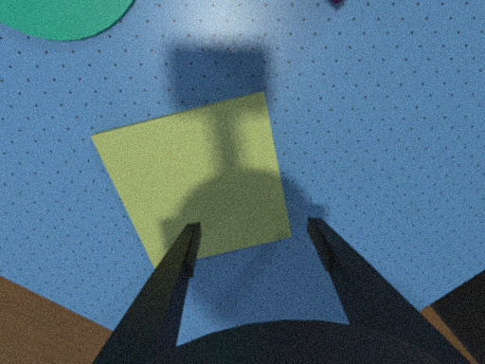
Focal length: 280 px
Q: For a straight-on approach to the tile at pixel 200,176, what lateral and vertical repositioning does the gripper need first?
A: It needs 3.1cm to the left and 2.6cm up.
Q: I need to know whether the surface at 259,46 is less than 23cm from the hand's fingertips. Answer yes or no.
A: yes
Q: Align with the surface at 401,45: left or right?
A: Hmm, right.
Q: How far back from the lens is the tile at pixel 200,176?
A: 16.1cm or so.
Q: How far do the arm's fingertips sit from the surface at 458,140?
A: Around 13.5cm to the surface at 458,140.
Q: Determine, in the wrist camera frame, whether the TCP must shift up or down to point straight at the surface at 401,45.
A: Go up to aim at the surface at 401,45.
